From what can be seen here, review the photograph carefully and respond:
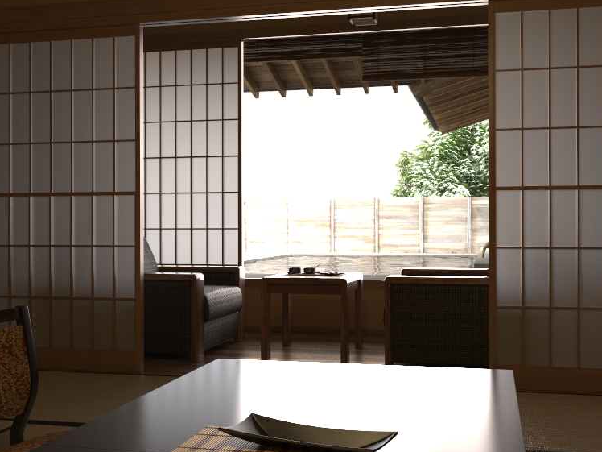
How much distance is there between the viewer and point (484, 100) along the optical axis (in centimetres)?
867

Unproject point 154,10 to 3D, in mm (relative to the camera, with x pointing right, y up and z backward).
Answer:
(-798, 1178, -3955)

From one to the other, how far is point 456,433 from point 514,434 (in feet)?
0.41

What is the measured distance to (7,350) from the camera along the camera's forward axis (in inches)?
94.7

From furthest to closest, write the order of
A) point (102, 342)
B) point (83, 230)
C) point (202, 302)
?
point (83, 230) → point (102, 342) → point (202, 302)

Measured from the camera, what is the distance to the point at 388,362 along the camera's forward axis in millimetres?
3988

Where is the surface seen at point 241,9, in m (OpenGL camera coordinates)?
(-0.32, 1.16, -3.84)

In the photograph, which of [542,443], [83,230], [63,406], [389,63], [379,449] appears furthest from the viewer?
[83,230]

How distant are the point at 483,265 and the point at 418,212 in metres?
5.24

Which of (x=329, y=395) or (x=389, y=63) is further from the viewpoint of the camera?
(x=389, y=63)

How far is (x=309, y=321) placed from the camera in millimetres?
5482

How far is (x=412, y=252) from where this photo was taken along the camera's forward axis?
11.3 metres

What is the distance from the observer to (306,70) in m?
6.96

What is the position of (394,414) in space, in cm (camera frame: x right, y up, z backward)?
(23, -46, -173)

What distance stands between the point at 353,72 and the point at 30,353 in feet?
16.6

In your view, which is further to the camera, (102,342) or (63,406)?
(102,342)

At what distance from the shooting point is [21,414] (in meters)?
2.48

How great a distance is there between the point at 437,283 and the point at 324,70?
11.7 ft

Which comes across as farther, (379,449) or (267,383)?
(267,383)

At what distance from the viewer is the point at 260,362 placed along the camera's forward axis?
2.40m

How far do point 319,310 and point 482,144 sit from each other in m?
10.5

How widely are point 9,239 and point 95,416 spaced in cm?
156

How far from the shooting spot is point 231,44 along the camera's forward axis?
5.66 meters
